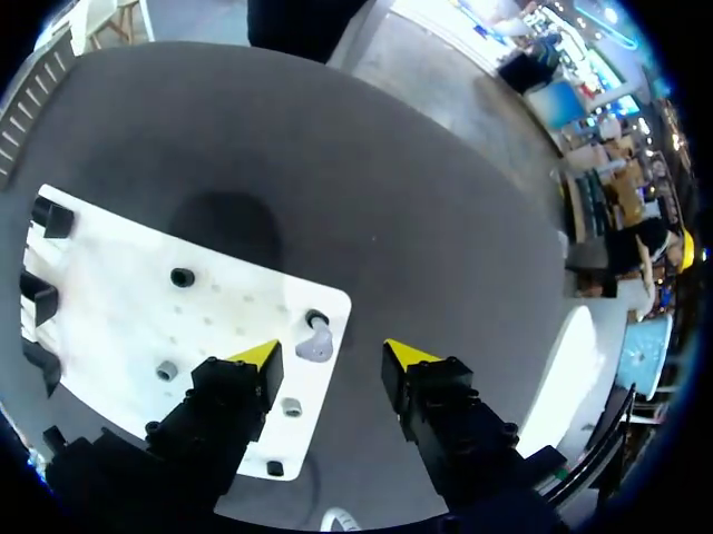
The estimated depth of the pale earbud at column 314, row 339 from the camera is 10.7 cm.
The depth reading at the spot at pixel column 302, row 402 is 12.5 cm.
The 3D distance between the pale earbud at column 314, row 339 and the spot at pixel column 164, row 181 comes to 13.4 cm.
